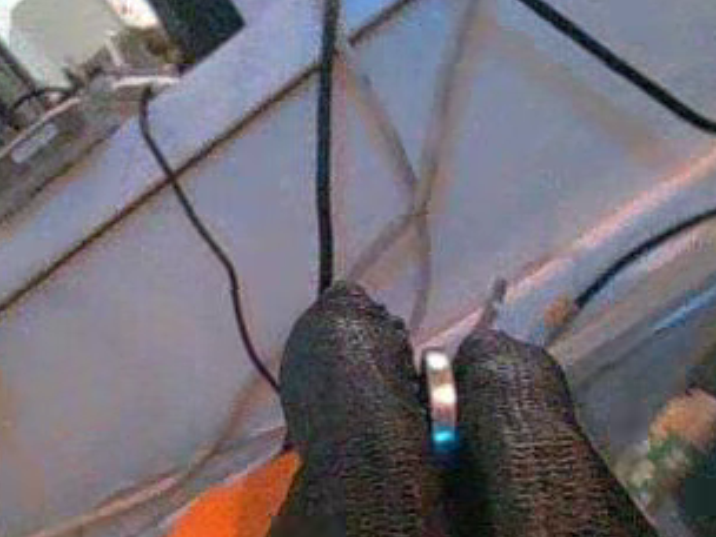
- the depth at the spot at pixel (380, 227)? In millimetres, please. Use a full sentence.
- The camera is separated from the spot at pixel (380, 227) by 519 millimetres.
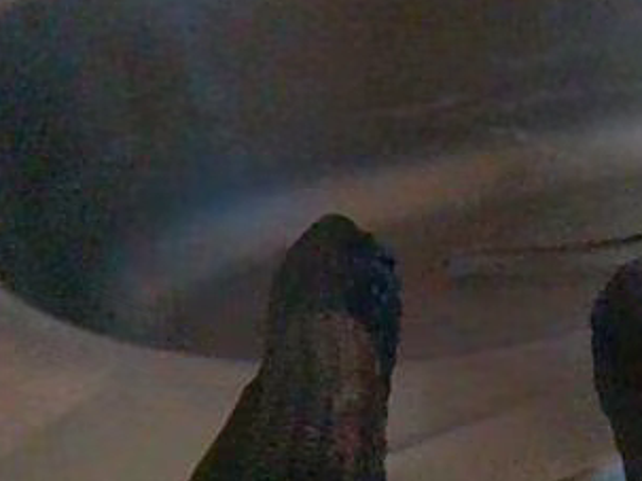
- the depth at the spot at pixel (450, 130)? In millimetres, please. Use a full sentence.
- The camera is separated from the spot at pixel (450, 130) by 523 millimetres.
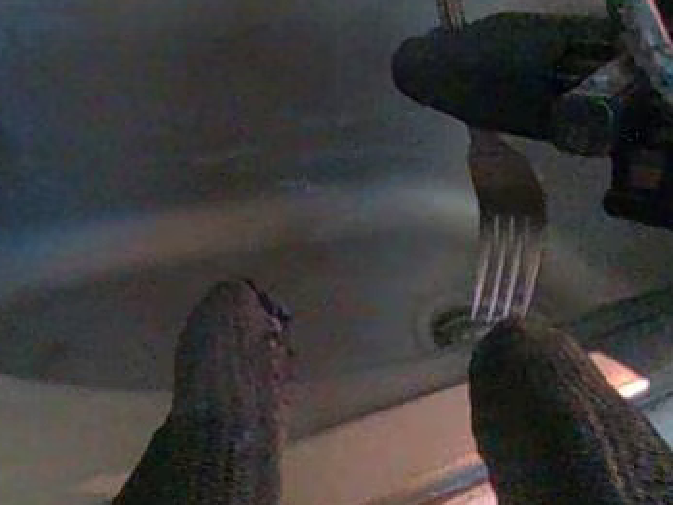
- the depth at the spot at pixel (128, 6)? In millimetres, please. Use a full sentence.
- The camera is separated from the spot at pixel (128, 6) by 439 millimetres.
